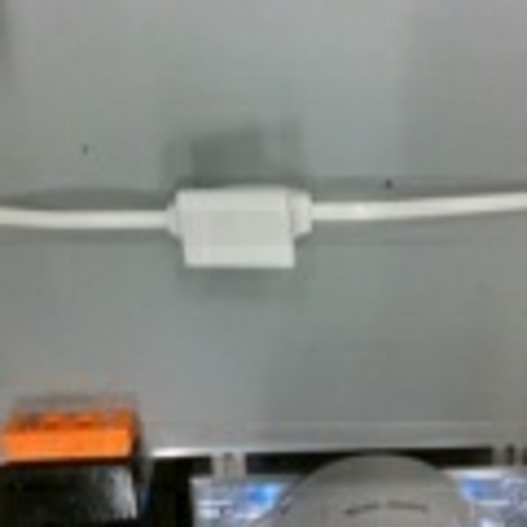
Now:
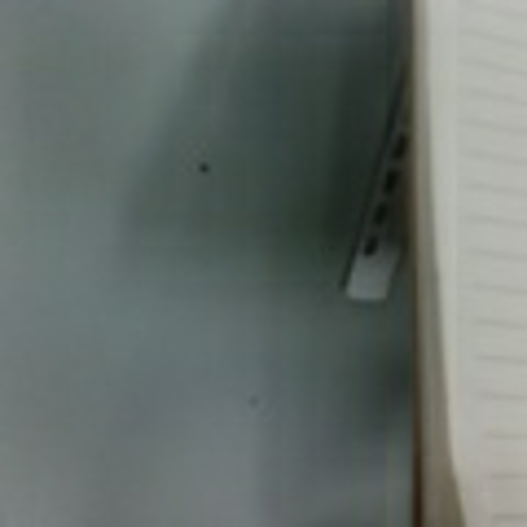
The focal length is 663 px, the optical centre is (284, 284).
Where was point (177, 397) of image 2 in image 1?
out of view
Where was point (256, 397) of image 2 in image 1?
out of view
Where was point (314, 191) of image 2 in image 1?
out of view
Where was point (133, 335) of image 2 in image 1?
out of view
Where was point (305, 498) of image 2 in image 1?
out of view
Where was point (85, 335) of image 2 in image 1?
out of view
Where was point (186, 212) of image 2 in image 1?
out of view
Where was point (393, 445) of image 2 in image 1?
out of view
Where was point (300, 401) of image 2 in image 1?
out of view
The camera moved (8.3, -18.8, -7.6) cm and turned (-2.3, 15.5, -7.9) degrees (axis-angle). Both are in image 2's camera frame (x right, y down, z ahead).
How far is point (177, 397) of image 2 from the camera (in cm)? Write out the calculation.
Match in image 1: out of view, so can't triangulate
Estimated depth ~ 32.6 cm
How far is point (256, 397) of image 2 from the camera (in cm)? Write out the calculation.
Match in image 1: out of view, so can't triangulate
Estimated depth ~ 33.5 cm
